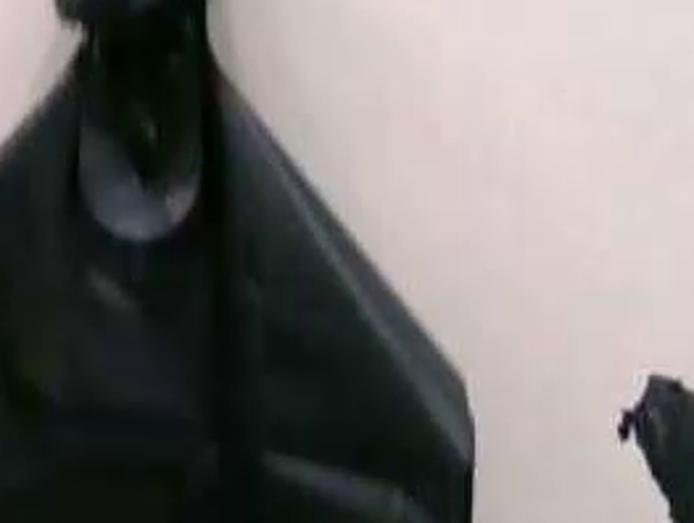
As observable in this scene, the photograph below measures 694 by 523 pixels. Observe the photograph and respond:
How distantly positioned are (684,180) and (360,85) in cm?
12.7

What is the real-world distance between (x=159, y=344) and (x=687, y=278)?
20.6 centimetres

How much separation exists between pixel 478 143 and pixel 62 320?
0.586 feet

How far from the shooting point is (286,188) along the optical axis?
1.115 feet

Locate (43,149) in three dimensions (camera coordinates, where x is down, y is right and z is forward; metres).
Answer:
(-0.036, -0.127, 0.347)

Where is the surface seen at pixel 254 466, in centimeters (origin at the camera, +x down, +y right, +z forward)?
(6.0, -3.7, 33.0)

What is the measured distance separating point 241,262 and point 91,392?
74 millimetres

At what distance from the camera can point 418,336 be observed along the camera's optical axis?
33.0cm

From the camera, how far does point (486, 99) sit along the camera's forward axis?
1.210ft

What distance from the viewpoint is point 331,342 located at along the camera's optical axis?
0.326 m

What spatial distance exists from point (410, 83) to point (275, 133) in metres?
0.058

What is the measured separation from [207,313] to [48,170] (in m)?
0.081

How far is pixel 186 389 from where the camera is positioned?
1.104 feet

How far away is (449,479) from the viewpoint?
1.027ft

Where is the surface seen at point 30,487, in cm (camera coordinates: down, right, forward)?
(7.1, -13.3, 33.8)

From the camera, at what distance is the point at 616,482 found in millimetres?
361

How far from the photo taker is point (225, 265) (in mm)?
339

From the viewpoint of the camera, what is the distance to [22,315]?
340mm
